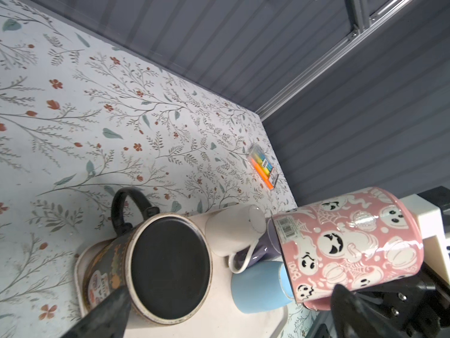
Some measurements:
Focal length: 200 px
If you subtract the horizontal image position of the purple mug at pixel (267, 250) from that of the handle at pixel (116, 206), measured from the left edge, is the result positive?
no
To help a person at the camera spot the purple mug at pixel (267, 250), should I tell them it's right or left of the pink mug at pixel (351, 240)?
left
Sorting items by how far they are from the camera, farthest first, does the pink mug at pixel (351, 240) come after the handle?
yes
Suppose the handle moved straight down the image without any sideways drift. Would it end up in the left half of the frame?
yes
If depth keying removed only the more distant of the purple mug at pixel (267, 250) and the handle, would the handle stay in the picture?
yes
